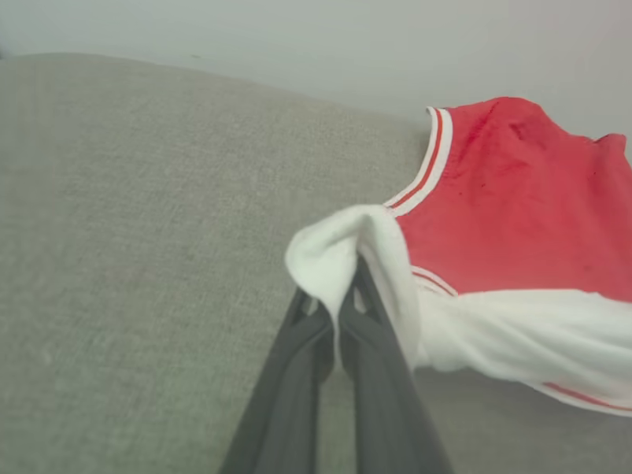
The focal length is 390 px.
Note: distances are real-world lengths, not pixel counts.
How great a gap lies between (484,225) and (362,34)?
320 millimetres

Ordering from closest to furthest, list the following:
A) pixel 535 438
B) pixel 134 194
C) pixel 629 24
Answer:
pixel 535 438
pixel 134 194
pixel 629 24

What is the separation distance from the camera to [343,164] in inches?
10.84

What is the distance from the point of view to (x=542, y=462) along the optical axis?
0.500 ft

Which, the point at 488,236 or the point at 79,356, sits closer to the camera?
the point at 79,356

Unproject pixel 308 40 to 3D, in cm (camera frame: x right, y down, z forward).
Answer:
(-0.8, -24.0, 47.0)

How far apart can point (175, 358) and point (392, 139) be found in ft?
0.759

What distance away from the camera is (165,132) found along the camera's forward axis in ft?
0.899

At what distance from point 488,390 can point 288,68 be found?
0.454 m

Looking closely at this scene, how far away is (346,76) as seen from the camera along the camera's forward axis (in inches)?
19.39

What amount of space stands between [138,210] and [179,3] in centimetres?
37.1

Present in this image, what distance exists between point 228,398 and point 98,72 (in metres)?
0.301

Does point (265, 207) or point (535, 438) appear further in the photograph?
point (265, 207)

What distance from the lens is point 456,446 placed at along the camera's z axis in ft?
0.504

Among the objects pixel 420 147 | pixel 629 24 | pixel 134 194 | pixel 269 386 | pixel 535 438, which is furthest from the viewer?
pixel 629 24

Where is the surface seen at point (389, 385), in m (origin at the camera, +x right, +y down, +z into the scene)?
(0.013, 0.025, 0.066)

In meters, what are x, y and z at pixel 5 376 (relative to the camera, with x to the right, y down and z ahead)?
(-0.118, 0.053, 0.155)

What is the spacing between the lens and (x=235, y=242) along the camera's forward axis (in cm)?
21.1

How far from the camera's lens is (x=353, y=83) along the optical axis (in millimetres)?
498

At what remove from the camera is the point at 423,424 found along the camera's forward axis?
6.0 centimetres

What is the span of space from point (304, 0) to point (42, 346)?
42.8 centimetres

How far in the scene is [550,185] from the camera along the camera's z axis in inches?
10.59

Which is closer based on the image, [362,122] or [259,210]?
[259,210]
